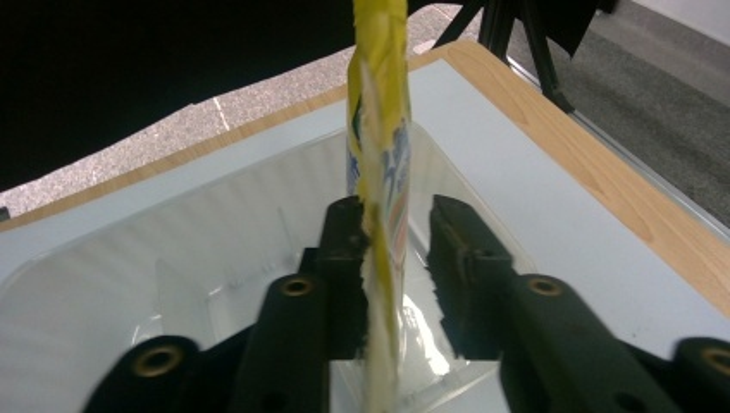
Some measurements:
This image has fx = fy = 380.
[INFO] camera range to the container located at [129, 284] (cm): 23.0
[INFO] the pouch located at [379, 129] camera range (cm): 8.5
[INFO] point [37, 57] vs point [21, 162] closest: point [37, 57]
[INFO] closer one (point [66, 384], point [634, 109]): point [66, 384]
[INFO] the pouch located at [379, 129] distance from point [66, 384] (cm): 22.1
[INFO] closest between point [104, 107] and point [450, 141]: point [450, 141]
[INFO] point [725, 124] observed depth (cm): 109.4
[INFO] 3D dist point [725, 124] to the container located at [129, 284] (cm): 151.2
